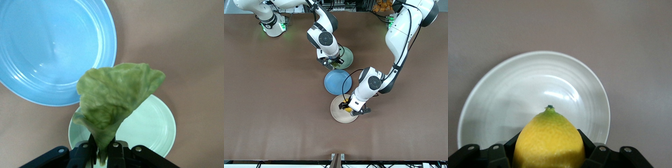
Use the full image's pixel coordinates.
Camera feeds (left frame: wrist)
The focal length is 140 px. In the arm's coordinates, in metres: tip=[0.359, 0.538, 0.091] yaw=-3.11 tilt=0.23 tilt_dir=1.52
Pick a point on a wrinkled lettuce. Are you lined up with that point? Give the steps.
Wrinkled lettuce: pixel (115, 98)
Going straight down, the gripper lands at: (103, 134)
Gap right in the image ≈ 0.014 m
Gap up in the image ≈ 0.059 m
Image right, in the arm's axes = (cos(yaw), sin(yaw)) = (cos(-3.11), sin(-3.11)) = (-1.000, -0.032)
Image up, in the arm's axes = (-sin(yaw), cos(yaw)) = (0.032, -1.000)
Move = gap right · image right + gap up · image up = 0.014 · (-1.000, -0.032) + 0.059 · (0.032, -1.000) = (-0.012, -0.059) m
Target = tip + move = (0.359, 0.538) + (-0.012, -0.059) = (0.347, 0.479) m
Length of the move = √((-0.012)² + (-0.059)²) = 0.060 m
Lined up (within 0.02 m)? 0.060 ≥ 0.02, so no
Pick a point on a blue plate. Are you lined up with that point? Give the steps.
Blue plate: pixel (52, 49)
Going straight down, the gripper lands at: (103, 134)
Gap right in the image ≈ -0.085 m
Gap up in the image ≈ 0.093 m
Image right, in the arm's axes = (cos(yaw), sin(yaw)) = (cos(-3.11), sin(-3.11)) = (-1.000, -0.032)
Image up, in the arm's axes = (-sin(yaw), cos(yaw)) = (0.032, -1.000)
Move = gap right · image right + gap up · image up = -0.085 · (-1.000, -0.032) + 0.093 · (0.032, -1.000) = (0.088, -0.090) m
Target = tip + move = (0.359, 0.538) + (0.088, -0.090) = (0.447, 0.448) m
Length of the move = √(0.088² + (-0.090)²) = 0.126 m
Lined up (within 0.02 m)? 0.126 ≥ 0.02, so no
